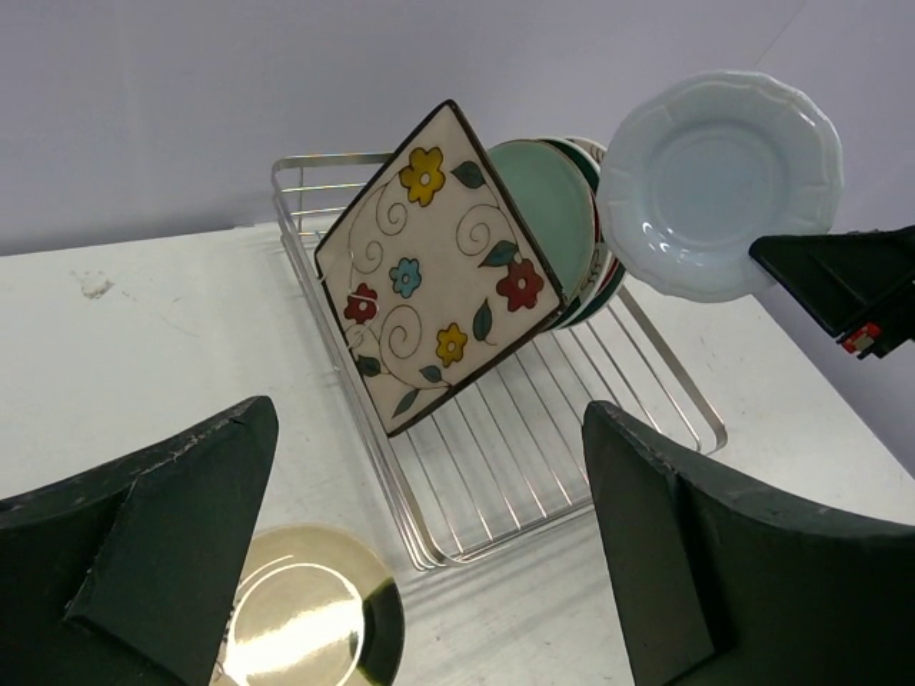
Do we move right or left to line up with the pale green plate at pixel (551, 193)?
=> Right.
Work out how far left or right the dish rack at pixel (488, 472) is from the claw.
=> 44 mm right.
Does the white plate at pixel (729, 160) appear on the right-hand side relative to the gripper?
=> Yes.
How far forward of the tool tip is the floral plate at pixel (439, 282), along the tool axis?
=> Approx. 255 mm.
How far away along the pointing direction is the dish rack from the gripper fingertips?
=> Approx. 166 mm.
